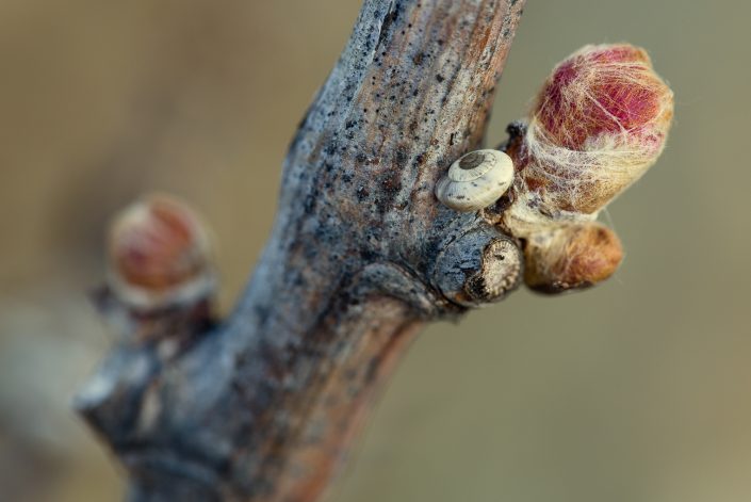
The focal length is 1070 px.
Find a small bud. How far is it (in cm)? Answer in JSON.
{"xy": [591, 133], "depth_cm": 5.3}
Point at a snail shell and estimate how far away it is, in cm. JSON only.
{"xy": [475, 180], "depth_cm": 5.2}
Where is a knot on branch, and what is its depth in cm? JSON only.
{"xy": [478, 268], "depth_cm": 5.4}
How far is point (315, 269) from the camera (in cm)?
6.0
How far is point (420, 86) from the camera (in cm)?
5.3
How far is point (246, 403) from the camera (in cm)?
6.8
